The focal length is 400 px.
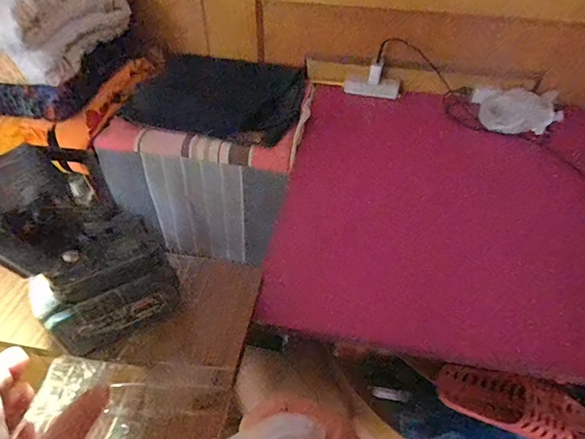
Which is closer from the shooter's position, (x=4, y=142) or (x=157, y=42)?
(x=4, y=142)

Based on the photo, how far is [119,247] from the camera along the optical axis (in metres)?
0.360

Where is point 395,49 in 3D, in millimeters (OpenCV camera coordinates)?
(206, -341, 810)

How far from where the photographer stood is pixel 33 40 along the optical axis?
2.176 feet

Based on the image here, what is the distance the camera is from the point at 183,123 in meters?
0.774

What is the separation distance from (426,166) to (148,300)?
60.4cm

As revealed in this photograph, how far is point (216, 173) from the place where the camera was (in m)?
0.757

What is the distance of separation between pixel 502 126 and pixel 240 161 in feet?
1.707

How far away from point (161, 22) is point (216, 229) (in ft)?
1.607

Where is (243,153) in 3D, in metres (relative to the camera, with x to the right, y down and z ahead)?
(-0.089, -0.118, 0.727)

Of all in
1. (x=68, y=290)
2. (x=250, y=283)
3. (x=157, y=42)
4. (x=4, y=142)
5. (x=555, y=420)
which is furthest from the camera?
(x=157, y=42)

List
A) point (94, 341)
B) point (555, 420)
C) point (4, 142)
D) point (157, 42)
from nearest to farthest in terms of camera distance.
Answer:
1. point (94, 341)
2. point (555, 420)
3. point (4, 142)
4. point (157, 42)

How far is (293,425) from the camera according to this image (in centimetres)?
26.0

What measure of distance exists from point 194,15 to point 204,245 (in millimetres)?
505

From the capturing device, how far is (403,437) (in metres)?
0.942

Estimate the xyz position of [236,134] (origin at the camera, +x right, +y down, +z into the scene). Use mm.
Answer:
(-103, -155, 738)

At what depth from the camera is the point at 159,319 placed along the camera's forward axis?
41.6 centimetres

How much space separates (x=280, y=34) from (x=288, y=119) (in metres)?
0.224

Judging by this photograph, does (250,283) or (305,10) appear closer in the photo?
(250,283)

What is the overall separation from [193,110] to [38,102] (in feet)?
0.880

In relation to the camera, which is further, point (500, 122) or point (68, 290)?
point (500, 122)

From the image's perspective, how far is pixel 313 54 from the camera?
34.84 inches

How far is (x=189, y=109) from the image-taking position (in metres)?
0.789
